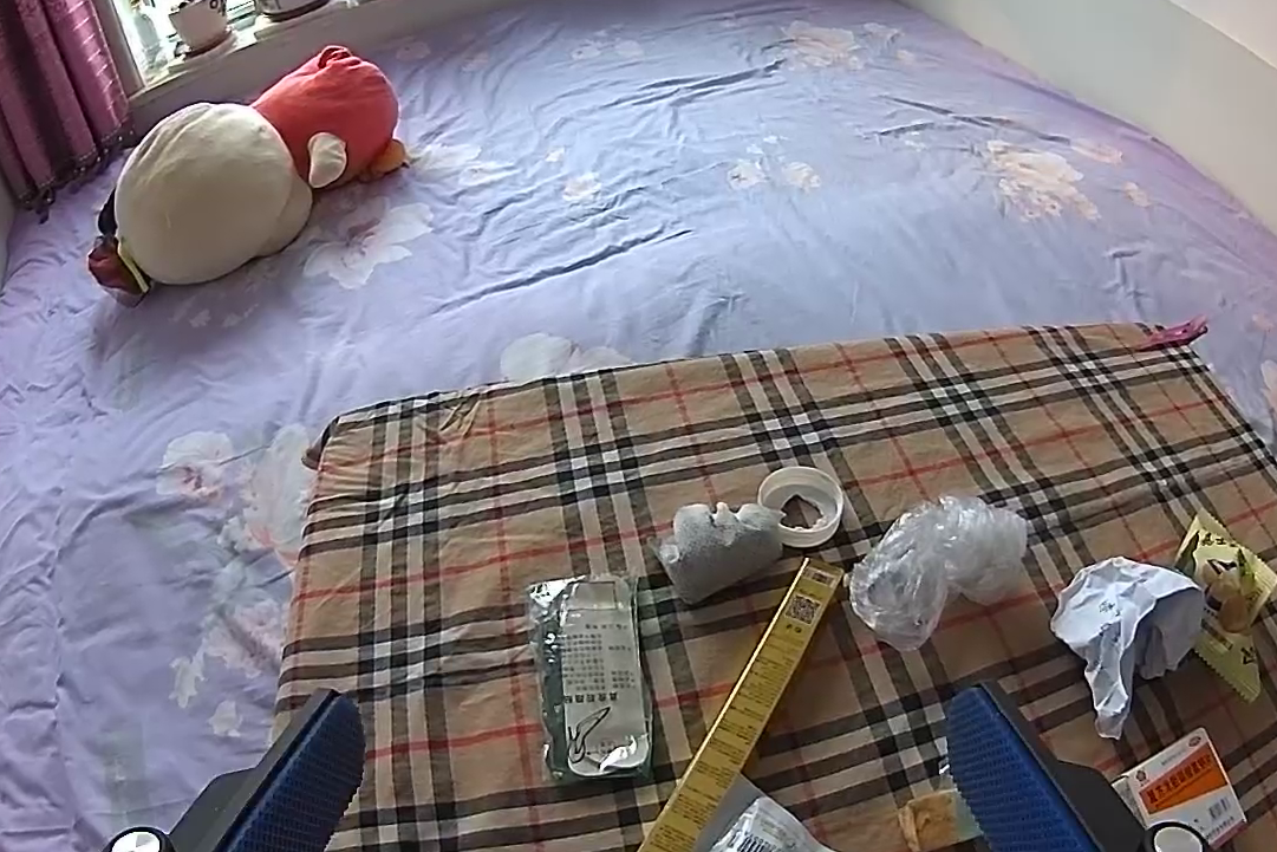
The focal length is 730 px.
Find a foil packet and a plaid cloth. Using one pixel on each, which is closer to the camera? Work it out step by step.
Foil packet: pixel (597, 675), depth ~ 28.0 cm
Plaid cloth: pixel (1016, 409), depth ~ 37.3 cm
Compare the depths: 28.0 < 37.3
Answer: foil packet
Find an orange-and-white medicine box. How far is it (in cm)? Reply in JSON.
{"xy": [1187, 787], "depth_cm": 21.4}
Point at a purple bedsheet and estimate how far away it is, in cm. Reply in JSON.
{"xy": [780, 184], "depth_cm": 95.7}
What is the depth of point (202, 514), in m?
0.63
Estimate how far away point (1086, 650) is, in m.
0.25
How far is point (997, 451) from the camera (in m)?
0.35
